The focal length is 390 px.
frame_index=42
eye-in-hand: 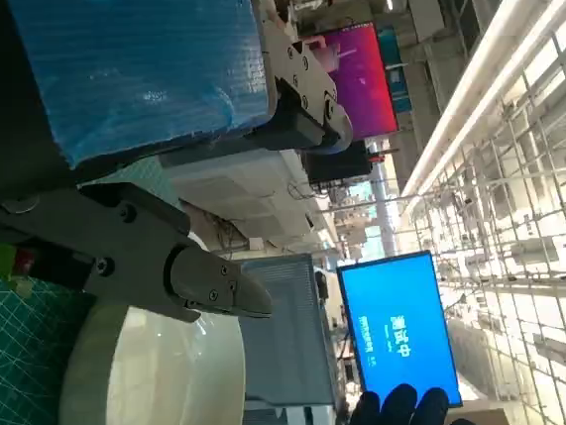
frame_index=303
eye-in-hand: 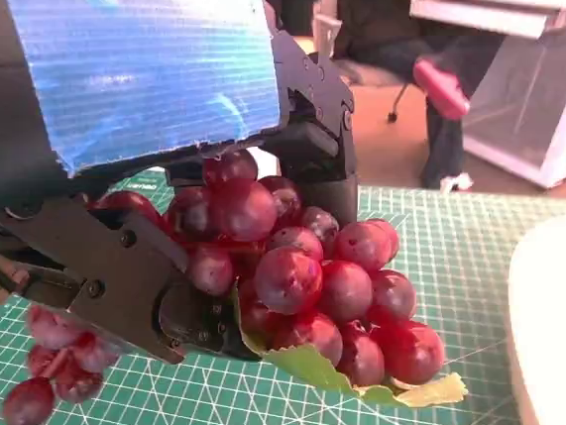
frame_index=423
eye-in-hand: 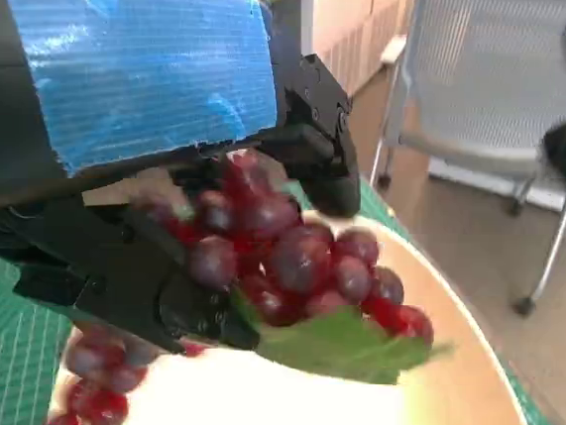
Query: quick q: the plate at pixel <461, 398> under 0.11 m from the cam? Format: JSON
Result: {"result": false}
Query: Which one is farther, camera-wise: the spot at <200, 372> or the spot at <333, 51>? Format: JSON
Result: {"result": "spot at <333, 51>"}
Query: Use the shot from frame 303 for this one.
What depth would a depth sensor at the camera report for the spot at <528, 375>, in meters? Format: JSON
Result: {"result_m": 0.17}
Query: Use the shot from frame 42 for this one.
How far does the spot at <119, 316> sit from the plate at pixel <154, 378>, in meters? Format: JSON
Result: {"result_m": 0.14}
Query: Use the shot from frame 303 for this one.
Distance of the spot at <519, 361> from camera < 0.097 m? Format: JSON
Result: {"result": false}
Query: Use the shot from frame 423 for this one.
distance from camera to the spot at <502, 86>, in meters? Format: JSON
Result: {"result_m": 0.88}
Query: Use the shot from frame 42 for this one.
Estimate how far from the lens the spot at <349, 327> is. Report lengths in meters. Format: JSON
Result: {"result_m": 1.52}
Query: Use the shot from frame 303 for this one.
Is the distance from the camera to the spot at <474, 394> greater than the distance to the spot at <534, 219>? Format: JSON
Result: {"result": false}
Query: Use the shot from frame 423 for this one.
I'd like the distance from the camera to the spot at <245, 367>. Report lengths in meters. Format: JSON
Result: {"result_m": 0.27}
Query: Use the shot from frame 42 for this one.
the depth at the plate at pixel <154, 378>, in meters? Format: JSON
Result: {"result_m": 0.36}
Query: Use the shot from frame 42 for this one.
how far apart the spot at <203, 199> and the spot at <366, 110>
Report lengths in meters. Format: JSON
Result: {"result_m": 1.06}
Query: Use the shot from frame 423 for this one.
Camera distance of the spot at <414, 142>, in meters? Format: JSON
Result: {"result_m": 1.12}
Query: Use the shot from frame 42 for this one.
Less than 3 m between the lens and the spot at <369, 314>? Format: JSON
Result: {"result": true}
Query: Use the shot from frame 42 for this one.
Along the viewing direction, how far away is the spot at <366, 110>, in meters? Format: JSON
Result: {"result_m": 2.02}
